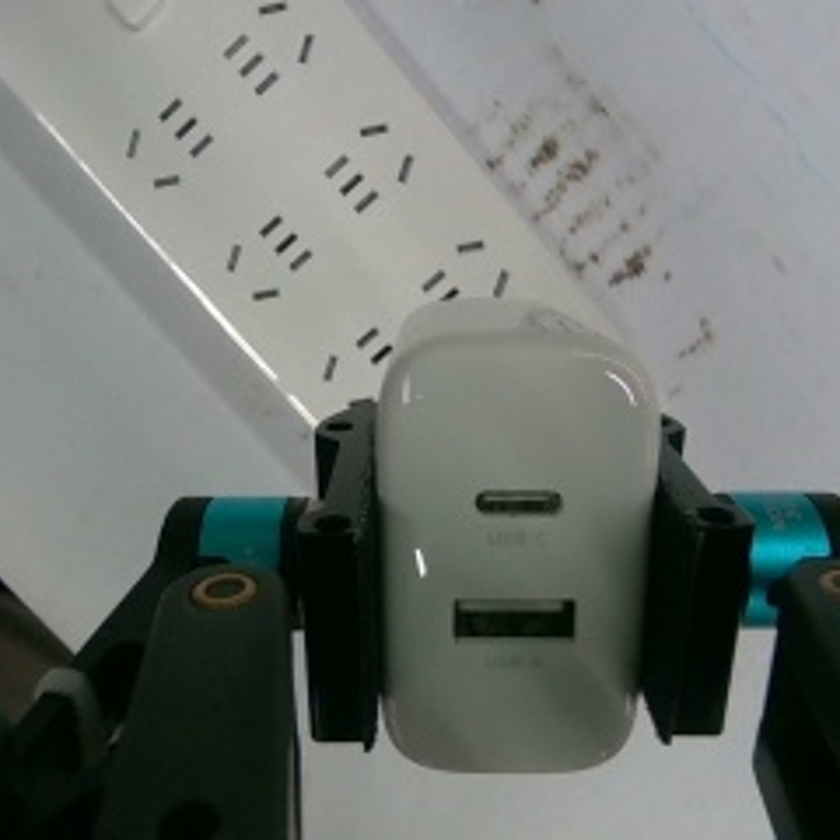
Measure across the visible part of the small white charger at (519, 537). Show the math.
Real span ≈ 3.0 cm
Endpoints: (383, 537), (645, 537)
Span in pixels = 645 - 383 = 262 px
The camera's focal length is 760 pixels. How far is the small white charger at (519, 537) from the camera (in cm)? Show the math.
Depth = focal length · real span / span in pixels = 760 · 3.0 / 262 = 8.7 cm
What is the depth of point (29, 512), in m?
0.268
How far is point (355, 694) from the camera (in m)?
0.084
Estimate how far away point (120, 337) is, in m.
0.254
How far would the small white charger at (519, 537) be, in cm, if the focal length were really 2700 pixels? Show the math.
Depth = focal length · real span / span in pixels = 2700 · 3.0 / 262 = 30.9 cm
